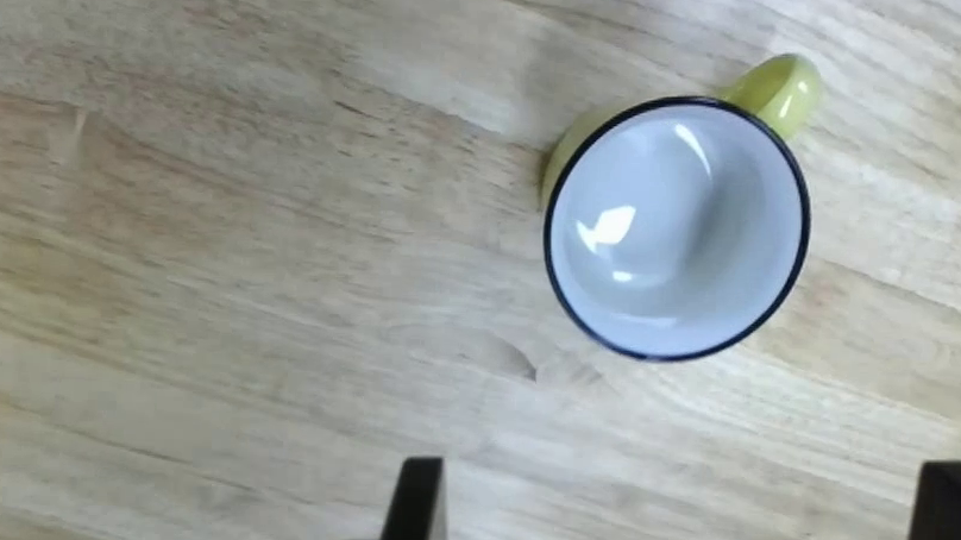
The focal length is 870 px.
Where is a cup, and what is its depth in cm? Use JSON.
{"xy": [677, 225], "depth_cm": 39.1}
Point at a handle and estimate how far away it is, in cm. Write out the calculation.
Pixel: (778, 92)
Edges: (757, 116), (797, 55)
Size in the image = sqrt((797 - 757)**2 + (116 - 55)**2) = 73 px
Actual size ~ 2.7 cm
Depth = focal length * actual size / size in the image = 870 * 2.7 / 73 = 32.2 cm
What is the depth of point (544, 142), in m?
0.382
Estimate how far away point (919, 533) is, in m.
0.159
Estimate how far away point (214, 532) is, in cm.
44.4
